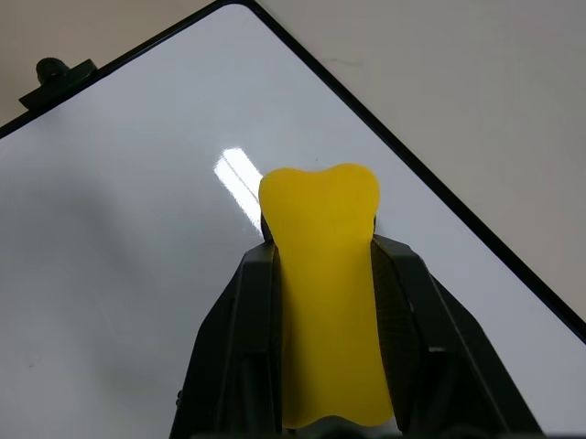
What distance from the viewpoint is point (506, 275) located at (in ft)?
0.388

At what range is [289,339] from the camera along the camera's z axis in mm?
88

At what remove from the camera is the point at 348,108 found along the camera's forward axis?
0.143 m

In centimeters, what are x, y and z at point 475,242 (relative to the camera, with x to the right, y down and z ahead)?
(6.4, 0.8, 12.3)

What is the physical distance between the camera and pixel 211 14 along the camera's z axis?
0.159 meters

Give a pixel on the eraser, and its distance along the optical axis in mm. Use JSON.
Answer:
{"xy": [325, 294], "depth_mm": 90}

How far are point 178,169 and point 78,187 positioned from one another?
0.039 m

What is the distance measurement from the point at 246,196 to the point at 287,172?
0.122ft

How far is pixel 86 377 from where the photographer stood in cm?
11.3

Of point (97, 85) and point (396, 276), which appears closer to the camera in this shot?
point (396, 276)

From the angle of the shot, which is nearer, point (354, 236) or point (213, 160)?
point (354, 236)

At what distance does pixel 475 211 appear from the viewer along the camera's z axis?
0.128 meters

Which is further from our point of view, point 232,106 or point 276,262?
point 232,106

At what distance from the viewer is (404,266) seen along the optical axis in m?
0.076

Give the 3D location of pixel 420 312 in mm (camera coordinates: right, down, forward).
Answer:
(24, 17, 66)

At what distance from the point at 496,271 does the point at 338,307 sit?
0.064m

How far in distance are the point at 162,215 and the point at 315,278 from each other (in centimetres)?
7.0

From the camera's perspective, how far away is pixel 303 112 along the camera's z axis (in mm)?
143
